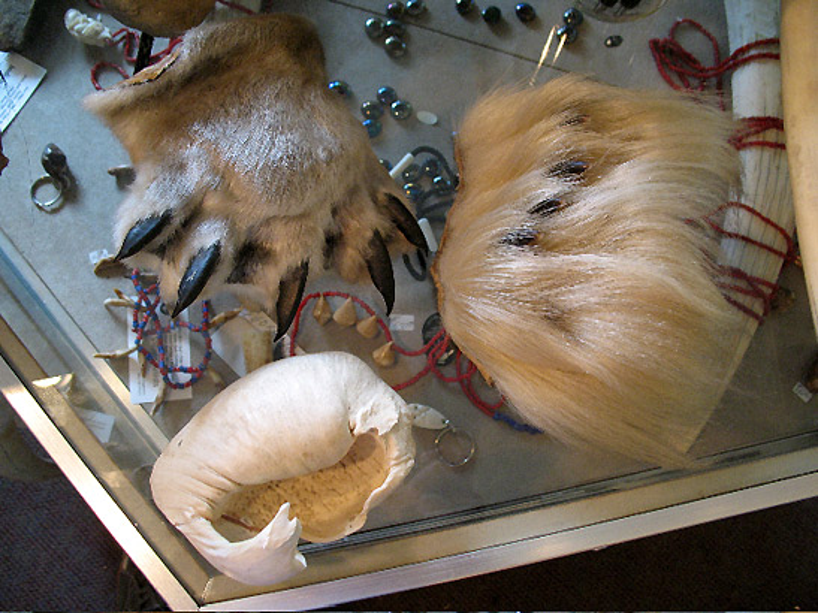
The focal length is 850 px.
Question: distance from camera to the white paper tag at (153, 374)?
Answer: From the lens, the white paper tag at (153, 374) is about 507 mm away.

